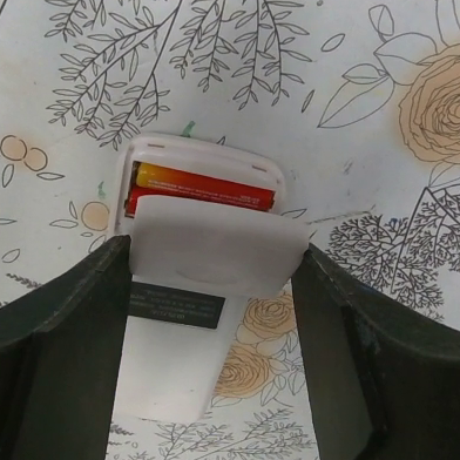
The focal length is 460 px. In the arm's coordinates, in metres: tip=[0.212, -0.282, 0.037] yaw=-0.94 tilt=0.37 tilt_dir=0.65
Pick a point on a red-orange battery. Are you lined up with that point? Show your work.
Red-orange battery: pixel (170, 182)
Going straight down, the gripper lands at: (213, 248)
Offset right in the picture ≈ -0.013 m
Offset up in the picture ≈ 0.021 m
Picture right, in the arm's axes = (cos(yaw), sin(yaw)) = (cos(-0.94), sin(-0.94)) = (0.590, -0.808)
Picture up, in the arm's axes = (-sin(yaw), cos(yaw)) = (0.808, 0.590)
Move = offset right × picture right + offset up × picture up = -0.013 × (0.590, -0.808) + 0.021 × (0.808, 0.590) = (0.009, 0.023) m
Goal = tip + move = (0.212, -0.282) + (0.009, 0.023) = (0.221, -0.259) m
Length of the move = √(0.009² + 0.023²) = 0.025 m
Lined up (within 0.02 m)? 0.025 ≥ 0.02, so no
